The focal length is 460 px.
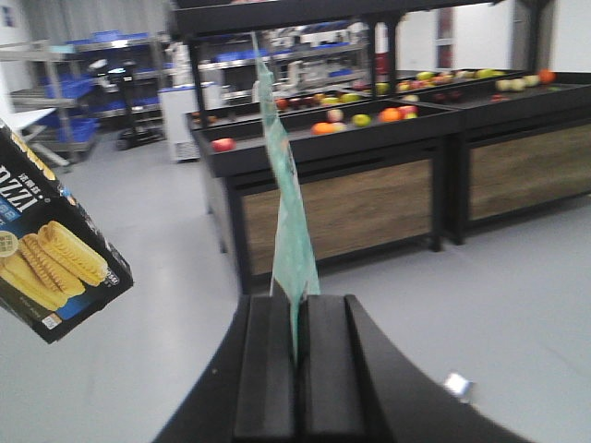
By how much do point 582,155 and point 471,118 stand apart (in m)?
0.810

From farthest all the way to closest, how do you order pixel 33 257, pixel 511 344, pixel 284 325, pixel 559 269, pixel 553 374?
pixel 559 269
pixel 511 344
pixel 553 374
pixel 33 257
pixel 284 325

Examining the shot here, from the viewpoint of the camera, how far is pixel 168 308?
2.108 metres

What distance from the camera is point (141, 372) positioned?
5.593 ft

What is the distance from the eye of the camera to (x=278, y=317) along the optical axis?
0.108m

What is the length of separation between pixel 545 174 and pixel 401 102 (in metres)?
0.836

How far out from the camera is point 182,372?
1.681 meters

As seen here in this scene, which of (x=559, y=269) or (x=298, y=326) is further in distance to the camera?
(x=559, y=269)

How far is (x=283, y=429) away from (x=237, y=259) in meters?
1.951

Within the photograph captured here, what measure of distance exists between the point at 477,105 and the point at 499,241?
71.1 cm

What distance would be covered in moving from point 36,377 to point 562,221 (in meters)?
2.579

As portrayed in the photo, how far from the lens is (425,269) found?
7.047 feet

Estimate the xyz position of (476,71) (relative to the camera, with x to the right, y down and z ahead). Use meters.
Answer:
(1.284, -0.953, 3.253)

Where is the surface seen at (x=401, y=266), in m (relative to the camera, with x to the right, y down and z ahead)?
(0.510, 0.292, 2.200)

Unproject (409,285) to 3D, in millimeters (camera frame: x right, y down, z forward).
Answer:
(508, 357, 2034)

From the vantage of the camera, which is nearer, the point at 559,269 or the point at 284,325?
the point at 284,325

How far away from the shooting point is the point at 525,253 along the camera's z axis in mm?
2185

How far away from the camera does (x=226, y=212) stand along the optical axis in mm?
1924

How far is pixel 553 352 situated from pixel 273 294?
1723mm

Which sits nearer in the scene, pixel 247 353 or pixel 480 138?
pixel 247 353

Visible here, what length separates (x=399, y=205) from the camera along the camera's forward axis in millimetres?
2162

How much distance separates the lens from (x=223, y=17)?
1871 millimetres

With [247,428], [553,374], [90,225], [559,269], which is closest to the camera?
[247,428]
